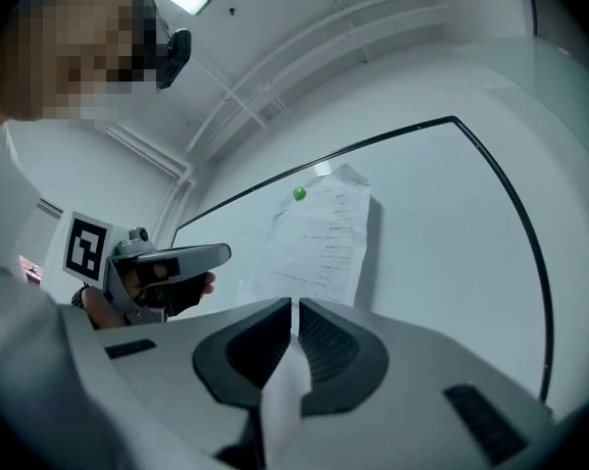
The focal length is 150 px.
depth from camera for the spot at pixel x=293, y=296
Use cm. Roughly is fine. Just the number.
24

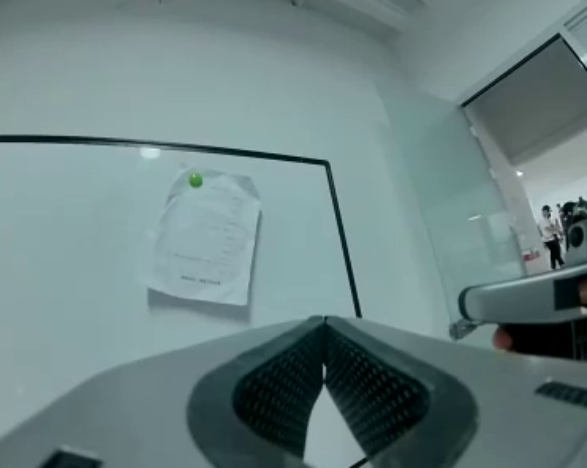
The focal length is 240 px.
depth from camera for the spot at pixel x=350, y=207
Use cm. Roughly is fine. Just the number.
106

